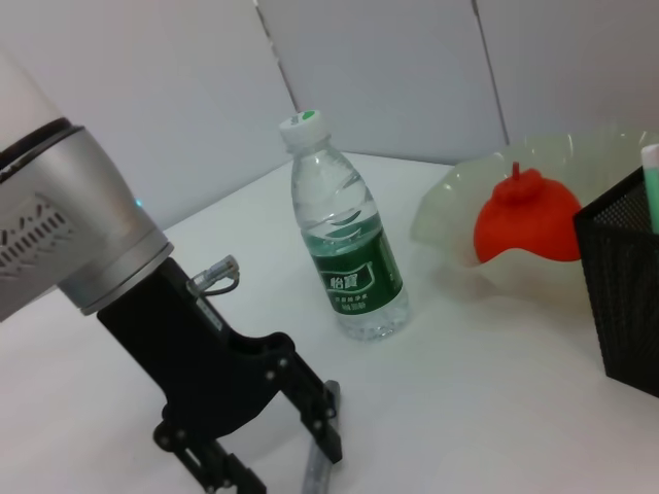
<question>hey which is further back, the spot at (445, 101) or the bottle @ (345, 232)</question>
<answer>The spot at (445, 101) is further away.</answer>
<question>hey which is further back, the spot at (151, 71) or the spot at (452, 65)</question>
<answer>The spot at (151, 71) is further away.</answer>
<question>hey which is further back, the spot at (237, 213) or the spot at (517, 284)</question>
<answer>The spot at (237, 213) is further away.</answer>
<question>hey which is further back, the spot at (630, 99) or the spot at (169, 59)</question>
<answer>The spot at (169, 59) is further away.</answer>
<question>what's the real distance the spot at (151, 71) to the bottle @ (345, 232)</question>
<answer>About 21 in apart.</answer>
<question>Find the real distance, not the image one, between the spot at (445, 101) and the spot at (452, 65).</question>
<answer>2 in or so.</answer>
